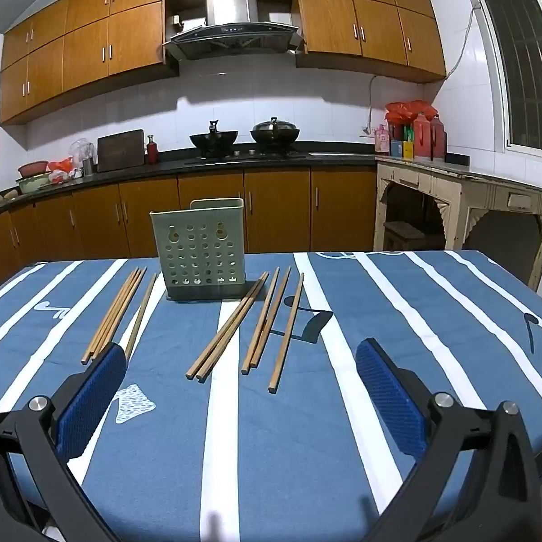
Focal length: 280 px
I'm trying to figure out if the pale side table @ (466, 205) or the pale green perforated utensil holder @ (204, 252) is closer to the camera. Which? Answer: the pale green perforated utensil holder
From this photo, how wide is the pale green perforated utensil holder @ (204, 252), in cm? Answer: 13.1 cm
